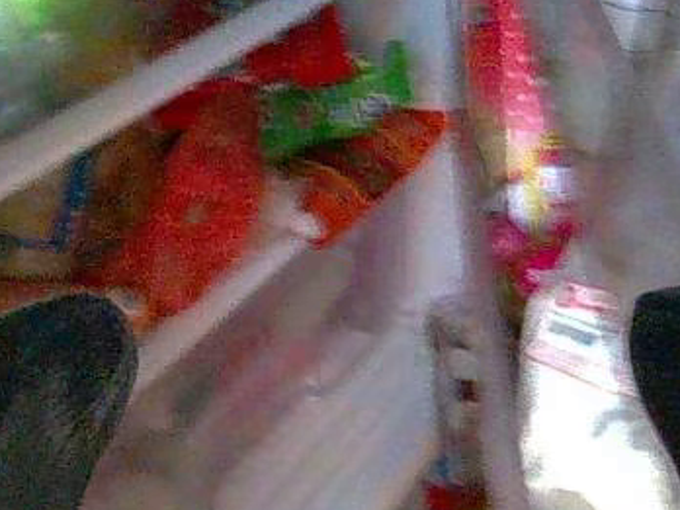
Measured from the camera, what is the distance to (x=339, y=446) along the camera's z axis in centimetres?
87.0

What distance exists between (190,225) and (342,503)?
1.455 feet

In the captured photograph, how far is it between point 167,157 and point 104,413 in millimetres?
442

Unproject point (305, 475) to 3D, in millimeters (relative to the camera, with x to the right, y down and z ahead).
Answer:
(-36, 237, 849)

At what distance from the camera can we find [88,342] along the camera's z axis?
0.294ft

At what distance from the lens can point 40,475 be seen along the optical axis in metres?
0.07

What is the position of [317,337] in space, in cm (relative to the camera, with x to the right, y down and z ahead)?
(-2.2, 8.2, 79.1)

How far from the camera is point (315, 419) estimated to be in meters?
0.86

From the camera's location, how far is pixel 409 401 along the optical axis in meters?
0.92

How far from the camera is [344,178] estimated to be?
0.67 metres

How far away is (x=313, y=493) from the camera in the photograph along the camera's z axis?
2.755ft

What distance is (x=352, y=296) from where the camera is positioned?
0.80 metres

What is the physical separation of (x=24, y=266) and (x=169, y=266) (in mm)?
91

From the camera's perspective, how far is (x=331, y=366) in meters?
0.83

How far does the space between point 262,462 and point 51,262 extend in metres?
0.41

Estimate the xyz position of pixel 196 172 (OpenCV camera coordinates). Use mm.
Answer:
(-96, -55, 527)
